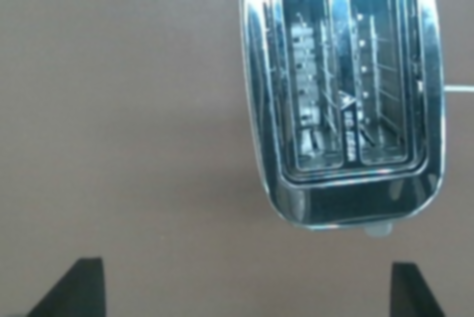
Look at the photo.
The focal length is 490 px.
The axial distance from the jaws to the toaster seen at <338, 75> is 23.3cm.
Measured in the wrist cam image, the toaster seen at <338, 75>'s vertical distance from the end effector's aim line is 4.9cm up.
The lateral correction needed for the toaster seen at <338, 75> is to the right.
